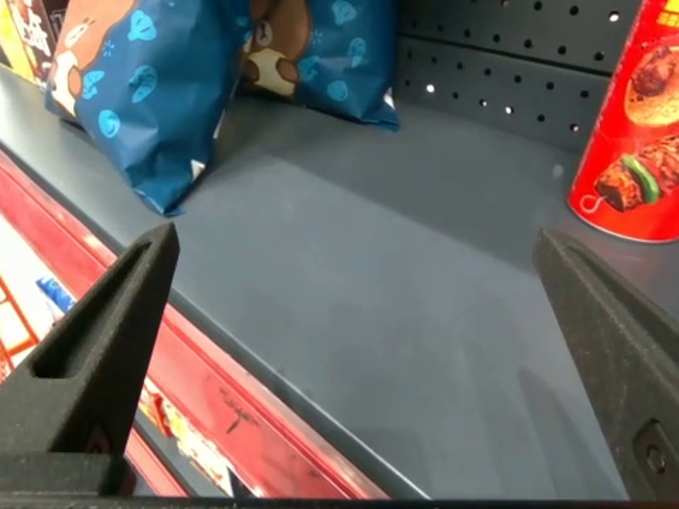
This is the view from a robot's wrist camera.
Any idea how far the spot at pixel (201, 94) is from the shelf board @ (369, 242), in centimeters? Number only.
14.6
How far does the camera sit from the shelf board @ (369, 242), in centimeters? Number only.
25.9
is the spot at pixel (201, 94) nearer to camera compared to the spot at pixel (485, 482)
no
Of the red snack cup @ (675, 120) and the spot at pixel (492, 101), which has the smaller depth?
red snack cup @ (675, 120)
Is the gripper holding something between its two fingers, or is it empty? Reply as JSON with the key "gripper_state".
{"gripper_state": "empty"}
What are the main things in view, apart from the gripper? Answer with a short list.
Two bear-print snack bags, a cylindrical container with food pictures, a shelf, a perforated back panel
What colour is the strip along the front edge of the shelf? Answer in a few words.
Red
